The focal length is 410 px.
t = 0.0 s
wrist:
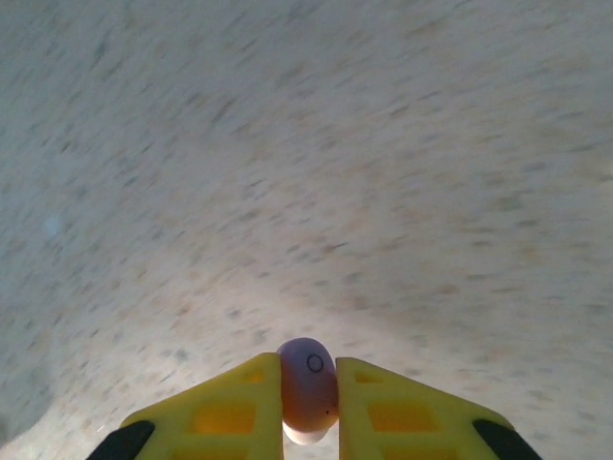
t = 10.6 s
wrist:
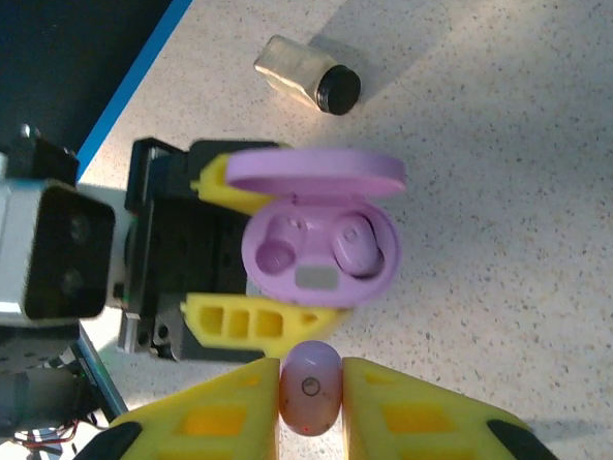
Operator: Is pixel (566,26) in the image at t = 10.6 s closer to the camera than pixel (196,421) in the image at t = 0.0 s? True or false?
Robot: False.
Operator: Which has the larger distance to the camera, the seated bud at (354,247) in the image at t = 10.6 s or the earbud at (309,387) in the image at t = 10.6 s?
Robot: The seated bud.
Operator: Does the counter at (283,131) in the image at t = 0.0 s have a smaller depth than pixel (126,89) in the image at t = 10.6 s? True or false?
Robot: True.
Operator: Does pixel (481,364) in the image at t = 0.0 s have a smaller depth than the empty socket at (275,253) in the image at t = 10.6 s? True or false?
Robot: True.
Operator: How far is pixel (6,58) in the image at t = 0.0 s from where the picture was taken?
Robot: 6.3 in.
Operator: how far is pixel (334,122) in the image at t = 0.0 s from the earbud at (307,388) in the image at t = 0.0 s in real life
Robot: 3.3 in.
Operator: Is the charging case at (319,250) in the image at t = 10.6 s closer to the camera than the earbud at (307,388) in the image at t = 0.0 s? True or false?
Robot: False.
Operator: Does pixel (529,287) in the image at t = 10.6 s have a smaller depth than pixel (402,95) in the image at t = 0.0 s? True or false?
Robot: False.
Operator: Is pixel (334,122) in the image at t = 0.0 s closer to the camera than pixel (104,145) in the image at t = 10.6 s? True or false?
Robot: True.
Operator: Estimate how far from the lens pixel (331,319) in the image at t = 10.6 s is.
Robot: 5.8 in.
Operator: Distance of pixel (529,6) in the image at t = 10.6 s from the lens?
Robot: 12.5 in.
